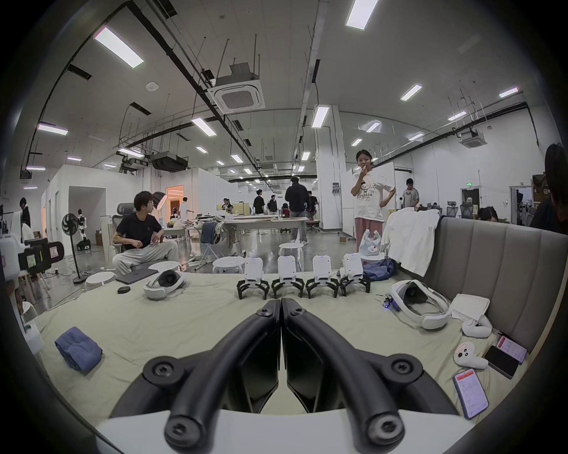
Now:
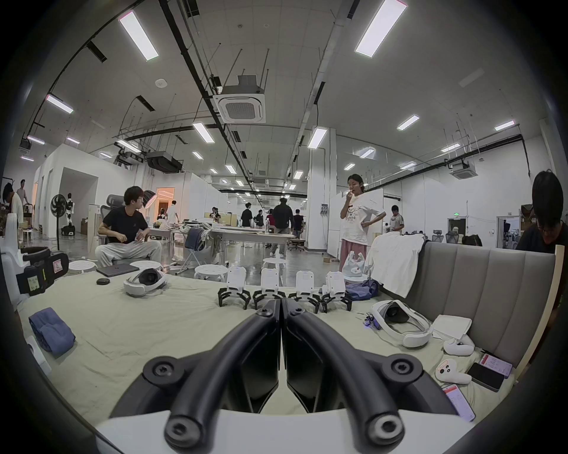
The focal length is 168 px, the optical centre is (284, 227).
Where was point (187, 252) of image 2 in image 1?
[204, 247]
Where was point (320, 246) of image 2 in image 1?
[335, 226]
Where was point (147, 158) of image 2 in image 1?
[151, 161]
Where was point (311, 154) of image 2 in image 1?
[316, 133]
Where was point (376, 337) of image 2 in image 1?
[396, 319]
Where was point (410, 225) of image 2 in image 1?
[424, 198]
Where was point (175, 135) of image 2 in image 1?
[176, 134]
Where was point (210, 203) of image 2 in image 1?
[221, 195]
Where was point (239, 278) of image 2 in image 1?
[256, 269]
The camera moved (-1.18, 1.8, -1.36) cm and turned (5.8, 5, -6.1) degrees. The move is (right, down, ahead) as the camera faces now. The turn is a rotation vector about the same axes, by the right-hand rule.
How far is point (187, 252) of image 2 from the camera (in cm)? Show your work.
Match in image 1: (204, 247)
Lens distortion: too large to triangulate
Depth: about 267.8 cm
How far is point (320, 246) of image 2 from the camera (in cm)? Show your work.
Match in image 1: (335, 226)
Lens distortion: small
With the camera's turn undone = (335, 226) rotated by (-5.8, -5, 6.1) degrees = (319, 247)
Shift in x = 319 - 320 = -1 px, too small to triangulate
Depth: about 606.1 cm
